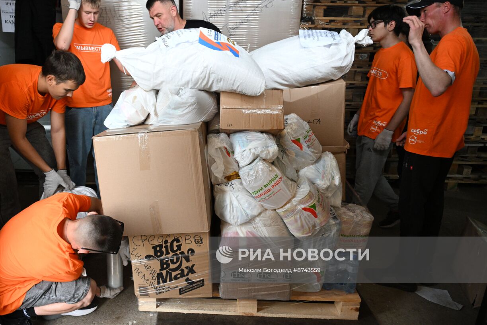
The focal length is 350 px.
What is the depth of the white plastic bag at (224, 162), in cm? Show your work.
Edges: (218, 133), (226, 182)
Real size: about 25.5 cm
Size in the image = sqrt((226 - 218)^2 + (182 - 133)^2) = 50 px
Depth = focal length * real size / size in the image = 350 * 25.5 / 50 = 178.5 cm
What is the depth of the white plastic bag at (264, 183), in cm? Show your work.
Edges: (246, 165), (286, 203)
Real size: about 26.7 cm
Size in the image = sqrt((286 - 246)^2 + (203 - 165)^2) = 55 px
Depth = focal length * real size / size in the image = 350 * 26.7 / 55 = 169.9 cm
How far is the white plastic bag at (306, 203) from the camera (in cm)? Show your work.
Edges: (296, 183), (330, 217)
Real size: about 23.6 cm
Size in the image = sqrt((330 - 296)^2 + (217 - 183)^2) = 48 px
Depth = focal length * real size / size in the image = 350 * 23.6 / 48 = 172.1 cm
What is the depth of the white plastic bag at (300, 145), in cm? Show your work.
Edges: (284, 116), (312, 163)
Real size: about 31.1 cm
Size in the image = sqrt((312 - 284)^2 + (163 - 116)^2) = 55 px
Depth = focal length * real size / size in the image = 350 * 31.1 / 55 = 197.9 cm
